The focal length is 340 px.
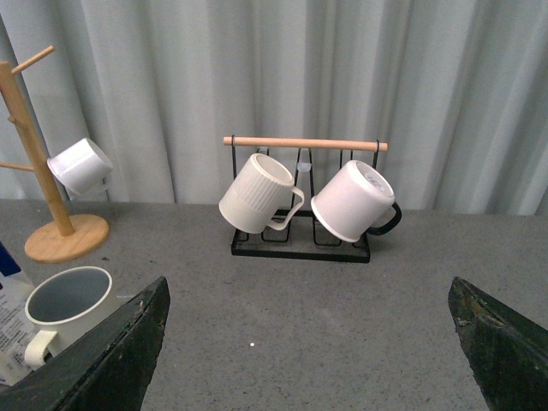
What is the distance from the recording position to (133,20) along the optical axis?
525 mm

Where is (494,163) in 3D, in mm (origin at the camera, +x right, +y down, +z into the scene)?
(409, -86, 628)

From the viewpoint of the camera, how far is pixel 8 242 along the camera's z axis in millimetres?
593

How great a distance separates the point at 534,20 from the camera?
0.512 metres

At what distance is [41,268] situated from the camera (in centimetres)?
53.3

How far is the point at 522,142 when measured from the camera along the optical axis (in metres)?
0.626

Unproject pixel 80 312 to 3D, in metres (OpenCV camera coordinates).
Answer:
(-0.229, 0.121, 0.398)

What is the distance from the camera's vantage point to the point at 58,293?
0.381m

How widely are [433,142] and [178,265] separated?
50.1cm

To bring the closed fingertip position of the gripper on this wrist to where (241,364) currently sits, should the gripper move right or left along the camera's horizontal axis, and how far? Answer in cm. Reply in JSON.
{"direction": "left", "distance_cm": 4.6}

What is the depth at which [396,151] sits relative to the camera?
66.8 centimetres

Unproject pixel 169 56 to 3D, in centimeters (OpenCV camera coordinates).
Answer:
(-17.7, -25.7, 56.9)

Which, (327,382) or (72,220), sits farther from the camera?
(72,220)

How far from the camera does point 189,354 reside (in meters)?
0.400

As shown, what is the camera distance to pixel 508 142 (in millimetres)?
609

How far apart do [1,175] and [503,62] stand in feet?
3.205

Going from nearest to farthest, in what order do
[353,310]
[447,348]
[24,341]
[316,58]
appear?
[24,341] → [447,348] → [353,310] → [316,58]

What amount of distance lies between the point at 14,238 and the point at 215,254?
14.59 inches

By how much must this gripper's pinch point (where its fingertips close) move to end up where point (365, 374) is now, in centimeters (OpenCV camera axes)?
(9.3, 16.1, 27.6)

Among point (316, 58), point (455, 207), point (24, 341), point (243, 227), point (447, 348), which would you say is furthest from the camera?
point (455, 207)

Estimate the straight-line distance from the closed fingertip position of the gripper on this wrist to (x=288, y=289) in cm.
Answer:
40.2

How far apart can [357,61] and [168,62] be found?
12.61 inches

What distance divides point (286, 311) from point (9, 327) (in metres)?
0.302

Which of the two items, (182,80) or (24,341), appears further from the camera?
(182,80)

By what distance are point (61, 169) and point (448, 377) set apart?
590mm

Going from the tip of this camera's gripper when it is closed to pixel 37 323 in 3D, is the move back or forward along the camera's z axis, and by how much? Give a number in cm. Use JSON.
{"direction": "forward", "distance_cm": 21.9}

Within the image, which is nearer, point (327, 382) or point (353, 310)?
point (327, 382)
